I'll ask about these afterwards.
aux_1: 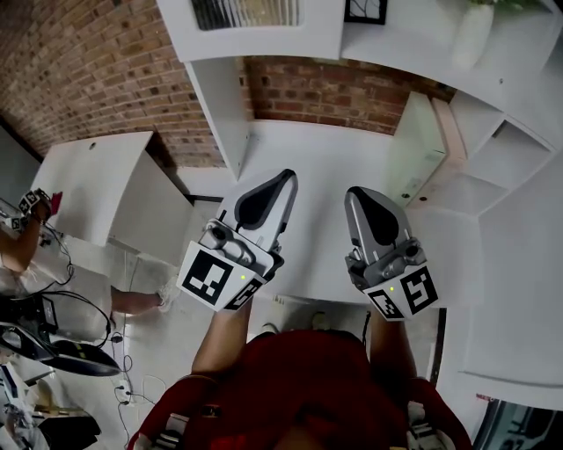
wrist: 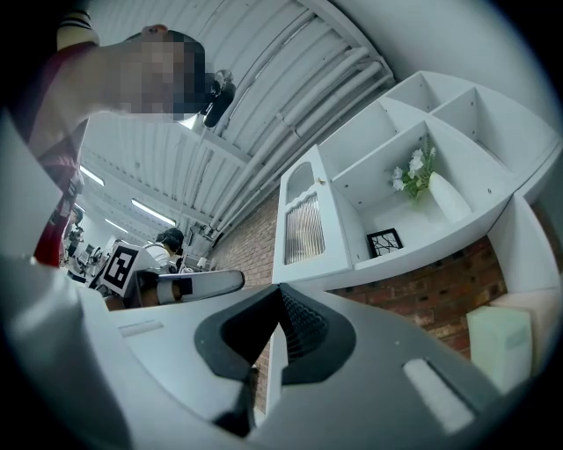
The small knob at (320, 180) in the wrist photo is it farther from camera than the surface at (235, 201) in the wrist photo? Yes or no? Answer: No
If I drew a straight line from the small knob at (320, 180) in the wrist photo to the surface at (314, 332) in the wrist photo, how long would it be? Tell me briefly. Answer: ~475 millimeters
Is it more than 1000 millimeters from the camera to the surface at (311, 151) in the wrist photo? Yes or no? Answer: No
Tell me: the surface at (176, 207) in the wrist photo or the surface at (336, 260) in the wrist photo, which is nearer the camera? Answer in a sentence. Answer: It's the surface at (336, 260) in the wrist photo.
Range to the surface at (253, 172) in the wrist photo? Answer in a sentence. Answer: It's about 1557 millimeters away.
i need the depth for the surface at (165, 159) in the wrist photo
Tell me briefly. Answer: Looks like 1656 millimeters.
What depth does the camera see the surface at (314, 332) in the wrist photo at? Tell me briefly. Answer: Looks like 65 millimeters.
